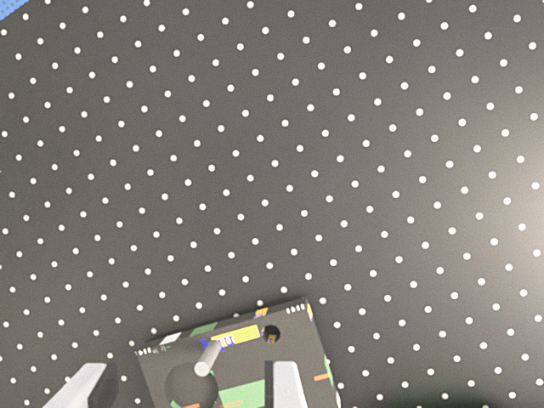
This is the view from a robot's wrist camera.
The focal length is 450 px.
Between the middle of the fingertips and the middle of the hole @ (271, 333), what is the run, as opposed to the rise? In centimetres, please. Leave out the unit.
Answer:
4.9
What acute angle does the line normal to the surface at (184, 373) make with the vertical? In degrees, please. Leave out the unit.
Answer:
0
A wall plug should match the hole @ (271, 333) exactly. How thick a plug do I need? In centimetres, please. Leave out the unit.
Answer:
1.2
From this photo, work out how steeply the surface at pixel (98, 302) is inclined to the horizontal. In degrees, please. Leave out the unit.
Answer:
0
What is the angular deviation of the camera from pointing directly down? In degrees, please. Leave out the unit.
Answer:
8
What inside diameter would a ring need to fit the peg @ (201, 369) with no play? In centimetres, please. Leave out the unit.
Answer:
0.9
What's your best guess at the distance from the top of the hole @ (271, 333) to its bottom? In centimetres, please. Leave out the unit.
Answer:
1.3
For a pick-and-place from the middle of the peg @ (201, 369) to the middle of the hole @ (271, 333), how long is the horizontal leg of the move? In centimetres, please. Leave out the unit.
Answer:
3.8
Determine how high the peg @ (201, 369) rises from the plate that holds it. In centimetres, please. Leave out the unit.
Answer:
3.3
